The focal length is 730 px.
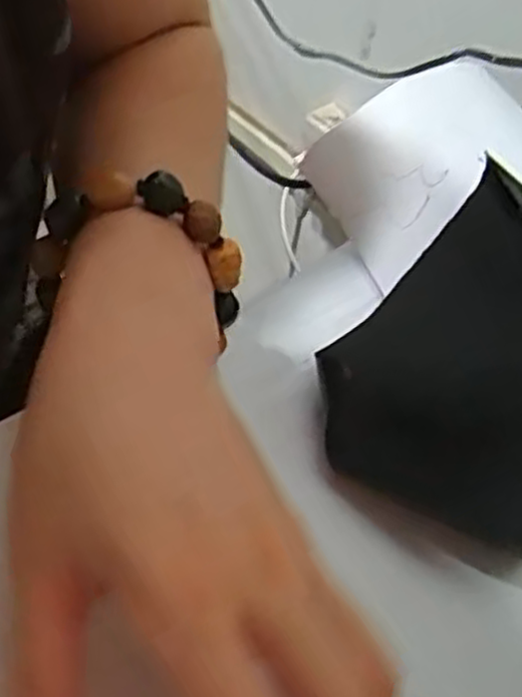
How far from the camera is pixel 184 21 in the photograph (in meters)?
0.35

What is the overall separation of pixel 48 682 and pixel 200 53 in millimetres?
277

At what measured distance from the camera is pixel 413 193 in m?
0.36

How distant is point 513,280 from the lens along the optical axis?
0.33 meters

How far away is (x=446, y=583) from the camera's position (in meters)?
0.26

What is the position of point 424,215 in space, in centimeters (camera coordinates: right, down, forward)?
(7.3, -5.6, 35.9)

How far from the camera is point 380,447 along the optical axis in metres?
0.29

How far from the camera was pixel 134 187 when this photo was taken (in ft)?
0.84

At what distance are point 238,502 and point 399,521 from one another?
107mm

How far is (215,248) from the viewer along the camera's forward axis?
0.871 ft

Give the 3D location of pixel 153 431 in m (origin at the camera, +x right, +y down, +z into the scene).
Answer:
(-0.028, 0.022, 0.188)

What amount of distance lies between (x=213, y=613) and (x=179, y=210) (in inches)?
5.67

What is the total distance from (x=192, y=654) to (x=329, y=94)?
78.8cm

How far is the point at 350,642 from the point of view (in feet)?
0.58

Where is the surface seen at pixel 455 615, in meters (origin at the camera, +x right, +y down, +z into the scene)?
(0.069, 0.095, 0.253)

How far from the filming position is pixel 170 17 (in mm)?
344
